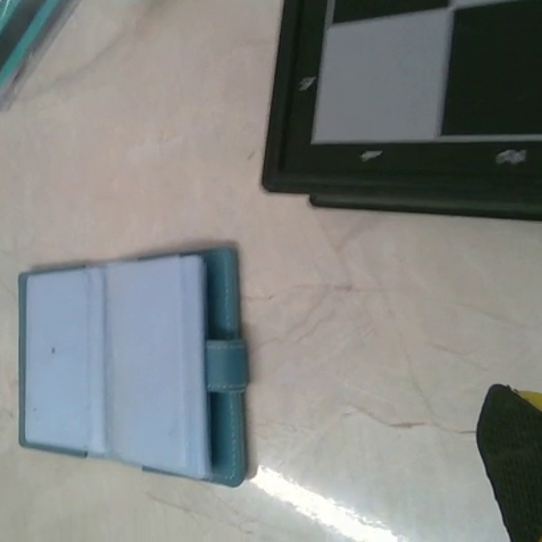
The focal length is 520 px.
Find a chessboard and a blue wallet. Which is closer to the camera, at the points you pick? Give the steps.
Chessboard: at (467, 44), depth ≈ 15.1 cm
Blue wallet: at (134, 350), depth ≈ 25.3 cm
Comparison: 15.1 < 25.3
Answer: chessboard
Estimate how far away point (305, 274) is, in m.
0.219
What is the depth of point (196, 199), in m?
0.257
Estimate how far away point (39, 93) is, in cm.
34.4
